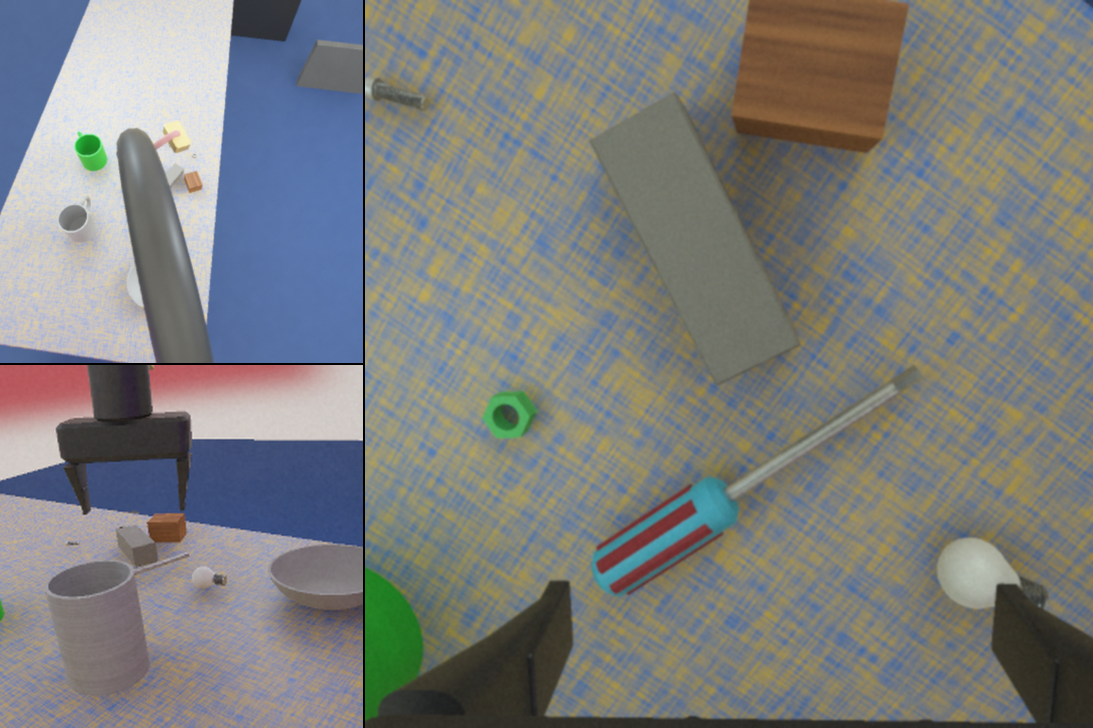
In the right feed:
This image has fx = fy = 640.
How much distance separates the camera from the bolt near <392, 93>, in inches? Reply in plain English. The bolt near <392, 93> appears at a camera distance of 8.7 in.
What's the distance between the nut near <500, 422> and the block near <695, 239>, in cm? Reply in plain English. A straight line from the nut near <500, 422> to the block near <695, 239> would be 10.6 cm long.
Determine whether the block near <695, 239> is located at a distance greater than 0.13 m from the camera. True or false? true
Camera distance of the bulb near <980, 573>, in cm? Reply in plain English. Looking through the camera, the bulb near <980, 573> is about 22.1 cm away.
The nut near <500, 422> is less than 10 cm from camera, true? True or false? false
